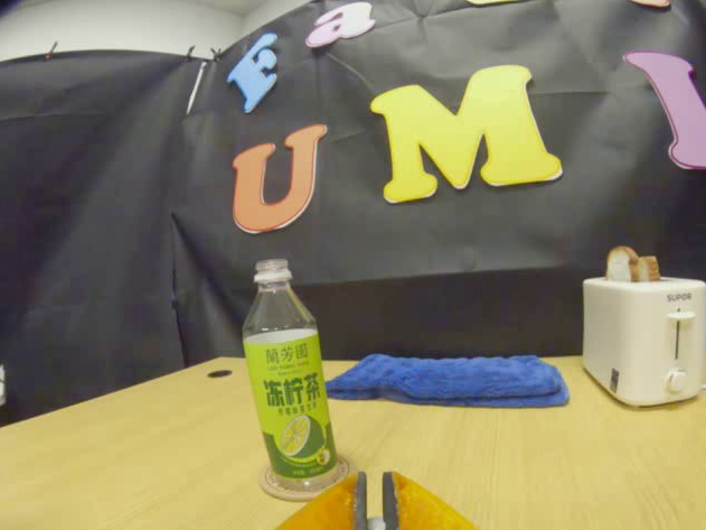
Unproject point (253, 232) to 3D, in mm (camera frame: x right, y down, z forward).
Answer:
(-245, -96, 871)

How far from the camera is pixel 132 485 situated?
0.789 feet

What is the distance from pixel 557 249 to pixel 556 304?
0.328ft

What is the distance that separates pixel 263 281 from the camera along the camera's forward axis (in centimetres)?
27.3

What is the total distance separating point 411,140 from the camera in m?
0.672

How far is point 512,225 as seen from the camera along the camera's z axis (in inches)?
21.69

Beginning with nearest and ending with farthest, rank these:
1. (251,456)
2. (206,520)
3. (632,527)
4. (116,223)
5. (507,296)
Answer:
(632,527) < (206,520) < (251,456) < (507,296) < (116,223)

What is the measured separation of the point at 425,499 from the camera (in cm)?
10.1

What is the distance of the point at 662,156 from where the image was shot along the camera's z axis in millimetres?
398

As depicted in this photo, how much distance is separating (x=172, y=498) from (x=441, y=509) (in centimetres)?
26.6

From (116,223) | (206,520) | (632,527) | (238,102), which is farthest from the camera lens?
(238,102)

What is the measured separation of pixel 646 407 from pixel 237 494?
1.414 ft

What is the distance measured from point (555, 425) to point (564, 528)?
0.174 meters

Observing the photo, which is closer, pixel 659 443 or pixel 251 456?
pixel 659 443

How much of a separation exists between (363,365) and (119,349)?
0.745 meters

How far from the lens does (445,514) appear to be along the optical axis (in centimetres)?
8.8

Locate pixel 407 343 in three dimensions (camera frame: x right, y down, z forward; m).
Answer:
(0.101, 0.162, 0.643)

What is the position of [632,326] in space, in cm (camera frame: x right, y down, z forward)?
(29.2, 6.0, 29.1)

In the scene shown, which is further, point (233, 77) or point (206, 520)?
point (233, 77)

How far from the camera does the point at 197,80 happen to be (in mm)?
1191

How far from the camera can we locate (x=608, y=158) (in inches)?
18.18

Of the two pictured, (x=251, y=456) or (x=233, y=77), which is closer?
(x=251, y=456)

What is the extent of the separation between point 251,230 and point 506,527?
850mm
